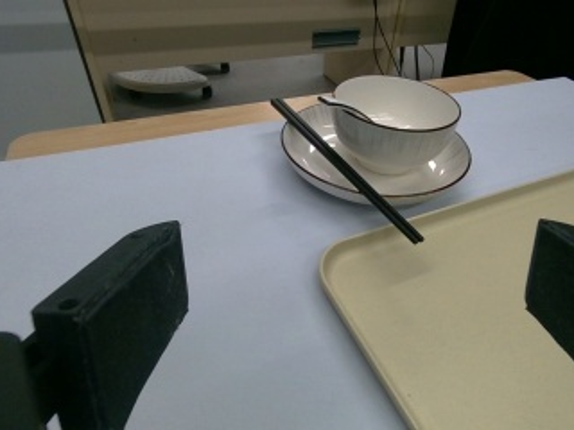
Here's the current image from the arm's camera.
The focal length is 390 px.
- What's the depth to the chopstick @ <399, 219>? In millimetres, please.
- 277 millimetres.
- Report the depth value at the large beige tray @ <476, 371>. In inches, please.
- 9.0 inches.
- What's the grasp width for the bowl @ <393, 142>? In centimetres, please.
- 10.2 centimetres.
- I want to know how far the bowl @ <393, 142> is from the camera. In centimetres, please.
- 31.6 centimetres.
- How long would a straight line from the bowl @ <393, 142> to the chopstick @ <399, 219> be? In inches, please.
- 2.9 inches.
